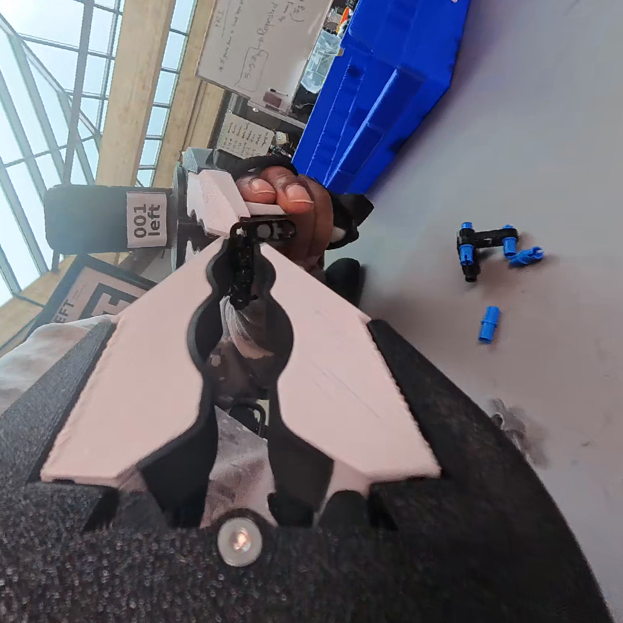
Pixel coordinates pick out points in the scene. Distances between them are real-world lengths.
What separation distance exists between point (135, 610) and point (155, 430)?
0.027 m

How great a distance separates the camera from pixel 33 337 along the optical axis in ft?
1.245

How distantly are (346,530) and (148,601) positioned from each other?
26mm

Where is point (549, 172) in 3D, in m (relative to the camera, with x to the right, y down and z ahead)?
(0.100, -0.062, 0.193)

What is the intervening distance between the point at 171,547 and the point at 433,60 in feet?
1.388

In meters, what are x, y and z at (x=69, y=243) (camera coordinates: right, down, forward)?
(-0.159, -0.044, 0.235)

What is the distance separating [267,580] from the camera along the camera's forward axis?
0.051 meters

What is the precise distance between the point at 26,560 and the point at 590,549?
12.8 cm

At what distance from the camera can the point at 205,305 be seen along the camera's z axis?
9.7 centimetres

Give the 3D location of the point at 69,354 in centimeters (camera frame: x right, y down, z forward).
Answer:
(-5.2, 0.9, 7.9)

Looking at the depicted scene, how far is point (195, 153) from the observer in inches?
8.30

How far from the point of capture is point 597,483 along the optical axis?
12.3 centimetres

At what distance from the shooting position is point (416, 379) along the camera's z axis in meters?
0.086

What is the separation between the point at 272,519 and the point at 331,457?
0.249 meters

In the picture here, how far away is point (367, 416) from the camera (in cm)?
7.7

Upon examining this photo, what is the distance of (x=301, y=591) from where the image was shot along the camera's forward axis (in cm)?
5.0

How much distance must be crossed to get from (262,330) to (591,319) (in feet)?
0.877

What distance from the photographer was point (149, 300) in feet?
0.317
